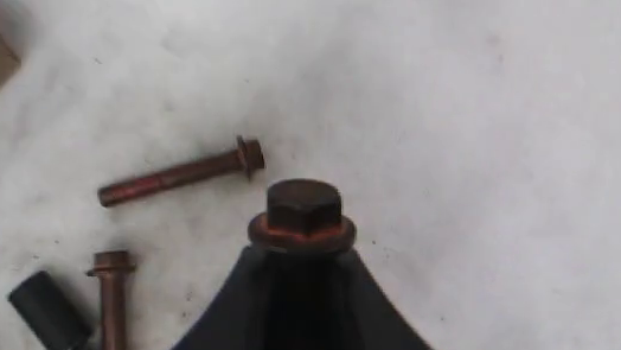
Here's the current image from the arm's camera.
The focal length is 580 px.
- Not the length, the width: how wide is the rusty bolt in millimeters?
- 17 mm
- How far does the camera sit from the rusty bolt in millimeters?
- 101 mm
